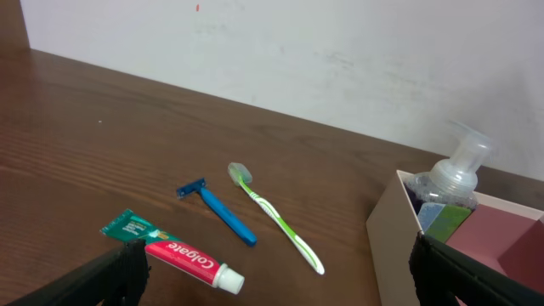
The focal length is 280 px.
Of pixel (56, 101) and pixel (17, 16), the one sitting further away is pixel (17, 16).
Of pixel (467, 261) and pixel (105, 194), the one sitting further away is pixel (105, 194).
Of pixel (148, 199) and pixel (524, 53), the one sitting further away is pixel (524, 53).
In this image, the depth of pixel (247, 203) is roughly 35.9 cm.
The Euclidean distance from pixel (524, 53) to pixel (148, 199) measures 69.4 cm.
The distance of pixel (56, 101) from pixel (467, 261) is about 57.7 cm.
